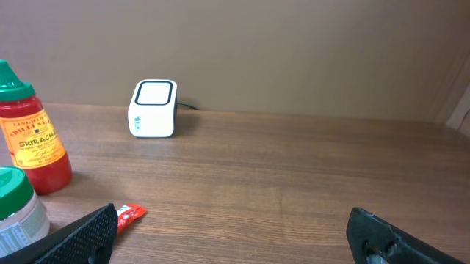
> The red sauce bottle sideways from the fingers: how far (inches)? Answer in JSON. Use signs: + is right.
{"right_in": -10.1}
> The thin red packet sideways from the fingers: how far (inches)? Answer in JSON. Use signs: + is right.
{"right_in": -5.2}
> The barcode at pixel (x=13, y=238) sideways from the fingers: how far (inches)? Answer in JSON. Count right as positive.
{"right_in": -8.7}
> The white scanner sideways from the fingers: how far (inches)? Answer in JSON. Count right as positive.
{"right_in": -6.4}
